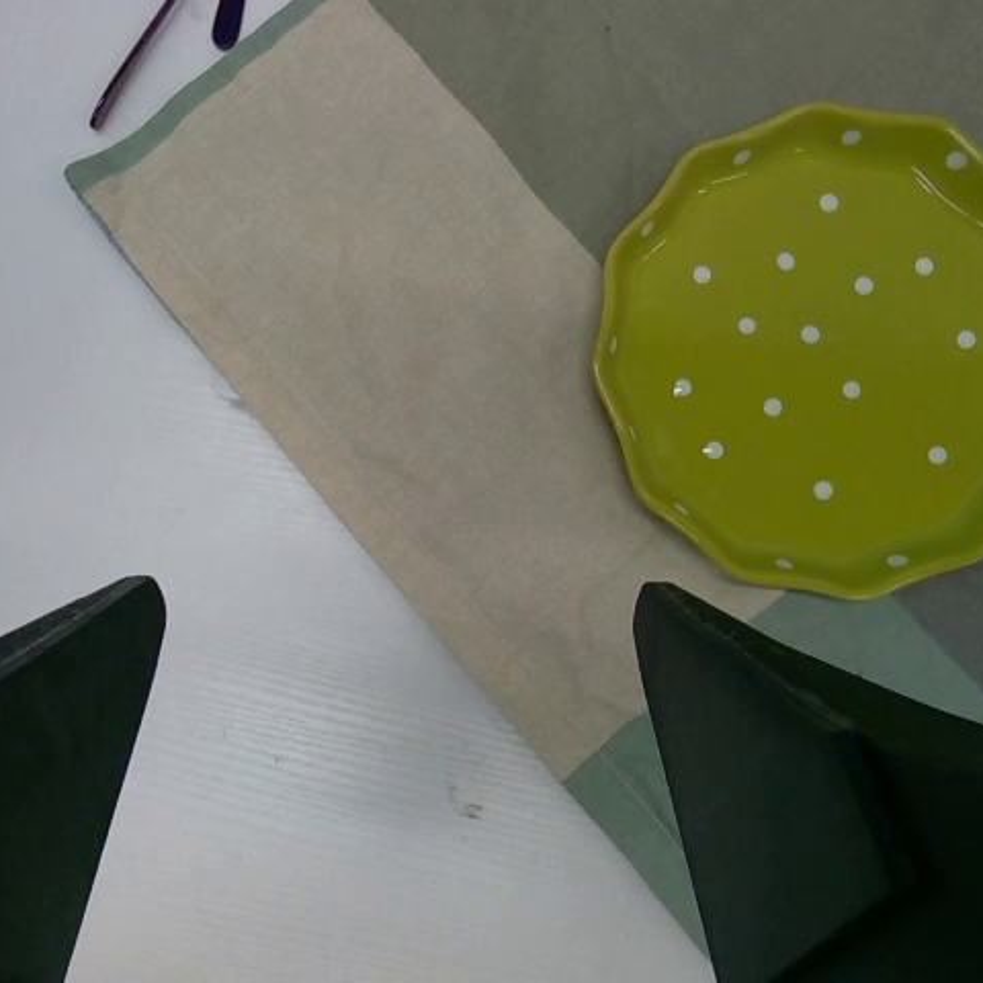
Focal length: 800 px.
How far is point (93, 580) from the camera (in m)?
0.343
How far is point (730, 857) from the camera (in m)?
0.103
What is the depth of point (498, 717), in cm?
33.4
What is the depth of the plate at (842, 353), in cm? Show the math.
Actual span ~ 19.1 cm
Edge pixels: (763, 125), (926, 576)
Span in pixels = sqrt((926 - 763)**2 + (576 - 125)**2) = 480 px
Depth = focal length * actual span / span in pixels = 800 * 19.1 / 480 = 31.8 cm
